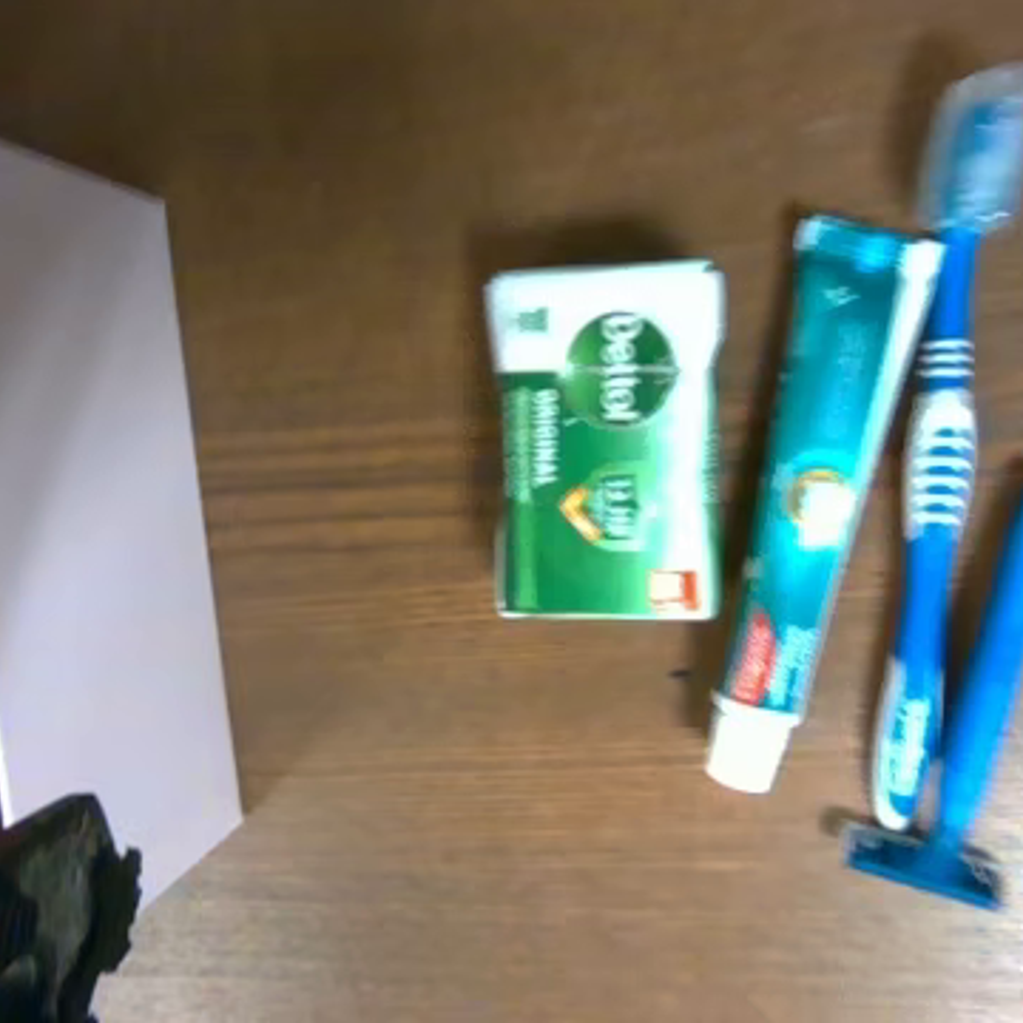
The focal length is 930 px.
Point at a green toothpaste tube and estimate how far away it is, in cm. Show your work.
Pixel: (865, 279)
Edge pixels: (736, 789), (872, 228)
Size in pixels = sqrt((872 - 736)^2 + (789 - 228)^2) = 577 px
Physical size: about 14.9 cm
Depth = focal length * physical size / size in pixels = 930 * 14.9 / 577 = 24.0 cm
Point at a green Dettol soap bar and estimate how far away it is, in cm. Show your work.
Pixel: (606, 331)
Edge pixels: (605, 268), (605, 615)
Size in pixels = 615 - 268 = 347 px
Physical size: about 8.6 cm
Depth = focal length * physical size / size in pixels = 930 * 8.6 / 347 = 23.0 cm
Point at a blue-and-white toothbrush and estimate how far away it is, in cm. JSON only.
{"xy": [984, 129], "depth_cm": 21.3}
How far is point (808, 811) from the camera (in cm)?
25.7
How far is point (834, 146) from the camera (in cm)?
23.9
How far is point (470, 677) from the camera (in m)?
0.270
